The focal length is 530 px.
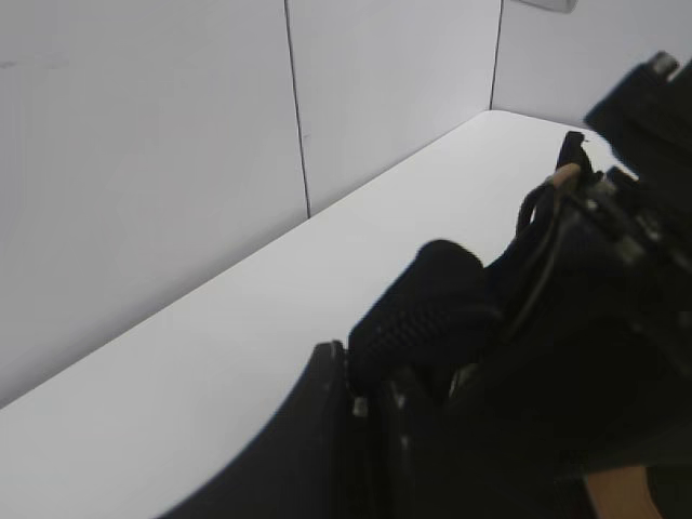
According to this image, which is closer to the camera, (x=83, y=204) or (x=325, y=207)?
(x=83, y=204)

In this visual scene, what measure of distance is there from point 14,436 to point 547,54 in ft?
2.539

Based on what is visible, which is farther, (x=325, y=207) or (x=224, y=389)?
(x=325, y=207)

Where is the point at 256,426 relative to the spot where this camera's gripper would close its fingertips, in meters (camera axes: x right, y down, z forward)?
(-0.067, 0.095, 0.253)

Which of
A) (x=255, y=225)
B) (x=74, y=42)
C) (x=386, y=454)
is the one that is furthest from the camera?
(x=255, y=225)

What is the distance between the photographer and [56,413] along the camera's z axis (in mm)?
387

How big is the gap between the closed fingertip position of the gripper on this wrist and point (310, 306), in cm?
35.6

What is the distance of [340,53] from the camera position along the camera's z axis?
56.5 centimetres

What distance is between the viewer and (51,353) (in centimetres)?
43.4

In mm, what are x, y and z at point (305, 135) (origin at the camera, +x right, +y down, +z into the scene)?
(-47, -117, 571)

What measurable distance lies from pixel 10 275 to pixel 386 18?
45.3cm

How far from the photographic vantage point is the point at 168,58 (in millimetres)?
424

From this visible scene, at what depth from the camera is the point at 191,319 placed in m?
0.465

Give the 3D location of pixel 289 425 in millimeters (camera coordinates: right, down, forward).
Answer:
(-9, 28, 84)

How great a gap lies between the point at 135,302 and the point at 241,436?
182 mm

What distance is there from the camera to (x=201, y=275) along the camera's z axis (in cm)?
52.9

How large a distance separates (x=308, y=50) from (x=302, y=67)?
18 millimetres

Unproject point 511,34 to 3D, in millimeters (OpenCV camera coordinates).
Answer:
(242, -313, 795)

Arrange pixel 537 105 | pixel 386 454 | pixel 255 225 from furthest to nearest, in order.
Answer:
pixel 537 105, pixel 255 225, pixel 386 454

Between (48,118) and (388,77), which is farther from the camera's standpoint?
(388,77)

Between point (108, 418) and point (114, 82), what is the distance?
246 mm

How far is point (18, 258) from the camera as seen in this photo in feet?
1.288

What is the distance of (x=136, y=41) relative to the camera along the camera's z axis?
1.314ft

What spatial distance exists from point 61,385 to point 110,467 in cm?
9.4

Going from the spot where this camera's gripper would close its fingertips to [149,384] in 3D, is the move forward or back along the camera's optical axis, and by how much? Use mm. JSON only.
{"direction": "forward", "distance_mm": 287}

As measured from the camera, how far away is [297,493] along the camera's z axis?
6.6 cm

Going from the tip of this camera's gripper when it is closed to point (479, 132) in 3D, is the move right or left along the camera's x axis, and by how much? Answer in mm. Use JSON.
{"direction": "right", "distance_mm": 185}
